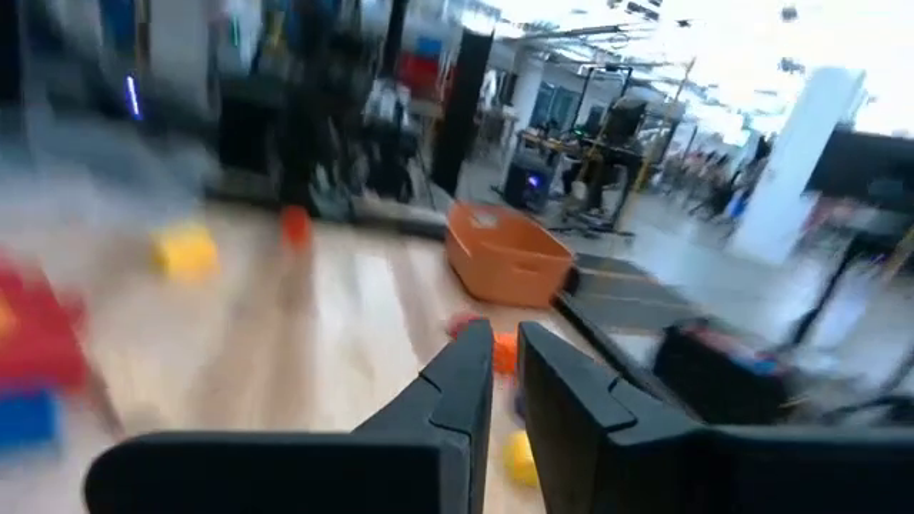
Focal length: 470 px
up/down in my cam frame to face the blue block at (30,411)
Answer: down
fingertips to the blue block at (30,411), forward component along the approach axis only? Measure in mm.
Answer: approximately 110mm
Where is the blue block at (30,411) left-right relative to the gripper fingers, and how far? Measure in mm.
Answer: left: 247mm
